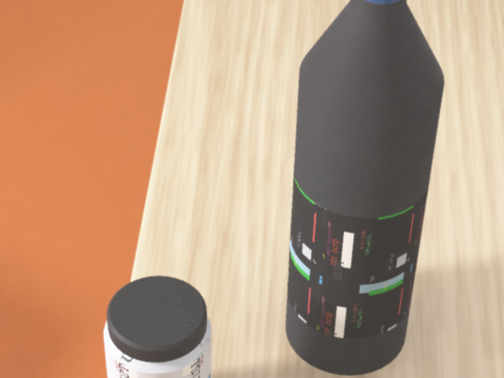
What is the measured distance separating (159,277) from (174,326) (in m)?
0.04

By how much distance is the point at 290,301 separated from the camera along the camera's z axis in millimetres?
895

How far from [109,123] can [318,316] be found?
154.1cm

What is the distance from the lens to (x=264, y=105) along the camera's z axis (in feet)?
3.67

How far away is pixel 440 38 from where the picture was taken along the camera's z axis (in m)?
1.20

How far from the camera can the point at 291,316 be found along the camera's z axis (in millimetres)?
901

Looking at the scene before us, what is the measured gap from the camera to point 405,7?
0.73m

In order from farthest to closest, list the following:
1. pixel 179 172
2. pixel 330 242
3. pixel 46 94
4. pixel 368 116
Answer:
pixel 46 94
pixel 179 172
pixel 330 242
pixel 368 116

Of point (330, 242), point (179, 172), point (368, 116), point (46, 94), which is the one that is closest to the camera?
point (368, 116)

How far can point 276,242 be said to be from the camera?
99.8cm

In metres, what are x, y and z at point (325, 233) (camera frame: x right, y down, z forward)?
(0.047, 0.028, 0.816)

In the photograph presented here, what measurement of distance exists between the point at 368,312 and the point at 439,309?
110 millimetres

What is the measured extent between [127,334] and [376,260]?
0.17m

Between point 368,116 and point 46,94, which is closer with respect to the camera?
point 368,116

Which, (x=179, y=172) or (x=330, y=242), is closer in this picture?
(x=330, y=242)

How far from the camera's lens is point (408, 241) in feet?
2.72

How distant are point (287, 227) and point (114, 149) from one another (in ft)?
4.38

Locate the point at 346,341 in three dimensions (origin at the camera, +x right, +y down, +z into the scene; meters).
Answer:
(0.065, 0.104, 0.878)

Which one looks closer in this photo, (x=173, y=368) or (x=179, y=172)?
(x=173, y=368)

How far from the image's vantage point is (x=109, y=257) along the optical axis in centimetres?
211.7

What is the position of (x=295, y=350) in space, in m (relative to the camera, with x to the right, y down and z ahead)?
(0.031, 0.116, 0.916)

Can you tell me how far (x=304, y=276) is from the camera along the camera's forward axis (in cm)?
85.7

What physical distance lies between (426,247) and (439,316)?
71 mm
